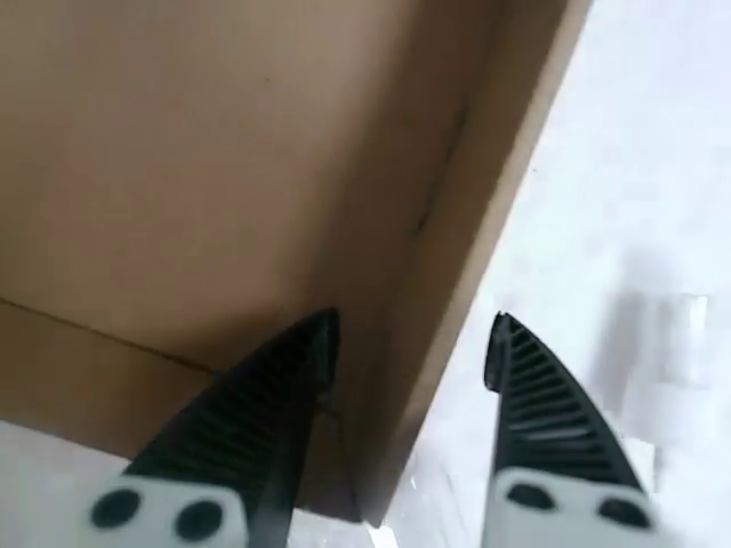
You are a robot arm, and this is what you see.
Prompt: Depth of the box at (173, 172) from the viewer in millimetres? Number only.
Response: 143

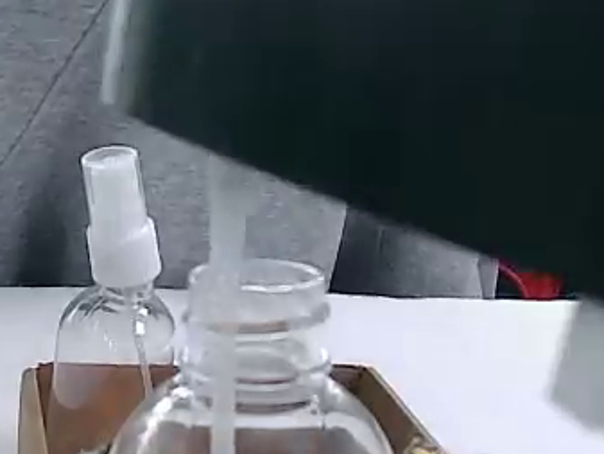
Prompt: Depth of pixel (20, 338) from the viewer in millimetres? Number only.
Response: 414

